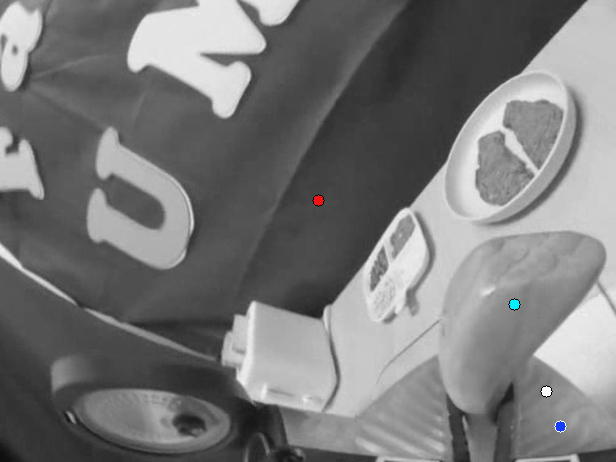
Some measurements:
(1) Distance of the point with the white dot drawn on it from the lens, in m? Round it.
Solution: 0.09
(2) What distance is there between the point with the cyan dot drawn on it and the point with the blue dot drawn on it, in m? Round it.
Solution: 0.05
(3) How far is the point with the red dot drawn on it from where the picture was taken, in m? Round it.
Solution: 0.80
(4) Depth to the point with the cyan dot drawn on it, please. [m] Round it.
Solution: 0.07
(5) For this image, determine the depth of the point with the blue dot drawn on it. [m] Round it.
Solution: 0.08
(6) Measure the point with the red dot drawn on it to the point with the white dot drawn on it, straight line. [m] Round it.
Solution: 0.72
